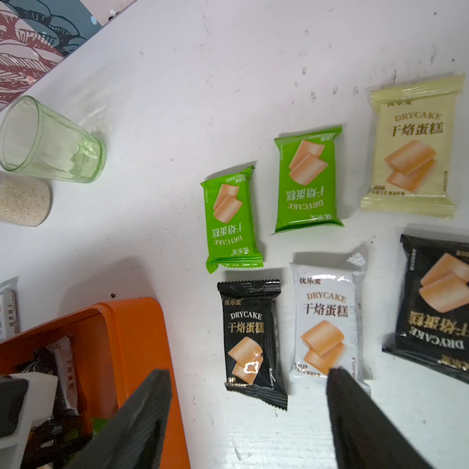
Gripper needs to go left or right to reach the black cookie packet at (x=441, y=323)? Right.
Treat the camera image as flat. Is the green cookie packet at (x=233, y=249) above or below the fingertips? Above.
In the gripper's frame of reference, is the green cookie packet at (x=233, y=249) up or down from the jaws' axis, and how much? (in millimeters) Down 23 mm.
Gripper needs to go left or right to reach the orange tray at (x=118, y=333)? Left.
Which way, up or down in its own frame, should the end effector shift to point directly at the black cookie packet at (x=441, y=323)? Down.
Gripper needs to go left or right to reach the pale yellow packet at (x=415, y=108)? Right.
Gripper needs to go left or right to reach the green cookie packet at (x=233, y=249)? Left.
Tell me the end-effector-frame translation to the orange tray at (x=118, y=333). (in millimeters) Left 101 mm, down 72 mm, forward 90 mm.
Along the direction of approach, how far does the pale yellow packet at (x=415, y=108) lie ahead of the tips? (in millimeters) 133 mm.
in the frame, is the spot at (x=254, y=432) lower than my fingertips Yes.
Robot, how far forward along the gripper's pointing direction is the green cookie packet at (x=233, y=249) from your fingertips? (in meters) 0.129 m.
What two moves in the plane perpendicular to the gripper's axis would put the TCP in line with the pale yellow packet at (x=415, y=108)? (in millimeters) Right 114 mm, up 78 mm.
